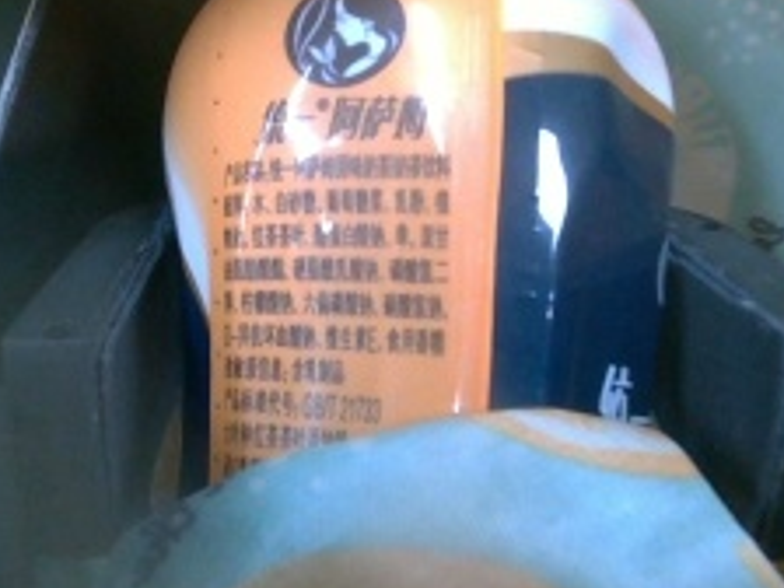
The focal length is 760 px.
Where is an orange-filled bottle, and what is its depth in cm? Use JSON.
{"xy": [421, 92], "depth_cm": 7.0}
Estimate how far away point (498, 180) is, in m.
0.070
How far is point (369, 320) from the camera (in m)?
0.071
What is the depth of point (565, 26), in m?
0.074
